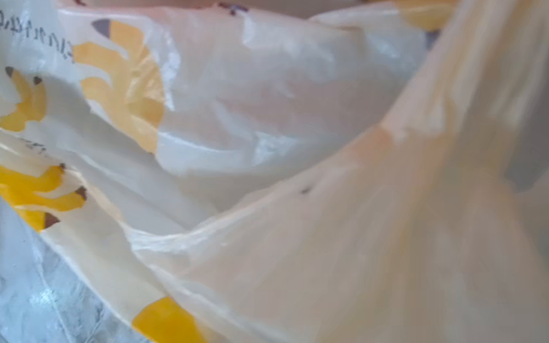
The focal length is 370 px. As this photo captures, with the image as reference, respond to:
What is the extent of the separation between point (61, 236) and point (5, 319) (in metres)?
0.24

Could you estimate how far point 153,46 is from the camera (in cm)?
11.4

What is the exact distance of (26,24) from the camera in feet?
0.49

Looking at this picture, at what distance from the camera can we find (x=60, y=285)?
0.23 meters

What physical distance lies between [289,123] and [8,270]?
0.27 m

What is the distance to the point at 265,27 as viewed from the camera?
0.12 m

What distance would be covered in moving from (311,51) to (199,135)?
38 mm

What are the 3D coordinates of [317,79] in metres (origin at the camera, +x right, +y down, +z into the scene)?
(0.010, -0.023, 0.116)

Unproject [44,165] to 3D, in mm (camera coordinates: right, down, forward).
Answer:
(-97, -3, 141)

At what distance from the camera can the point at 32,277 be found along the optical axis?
24.1 cm

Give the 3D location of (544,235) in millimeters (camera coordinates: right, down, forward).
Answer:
(73, 18, 122)

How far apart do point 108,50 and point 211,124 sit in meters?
0.04

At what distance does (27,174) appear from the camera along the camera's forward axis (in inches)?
5.34

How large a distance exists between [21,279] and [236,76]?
0.823 ft

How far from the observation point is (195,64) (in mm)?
115

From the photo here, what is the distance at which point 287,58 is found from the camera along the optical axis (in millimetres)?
115

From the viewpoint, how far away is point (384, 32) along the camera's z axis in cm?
11.1

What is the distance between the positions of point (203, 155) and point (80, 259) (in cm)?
5.3
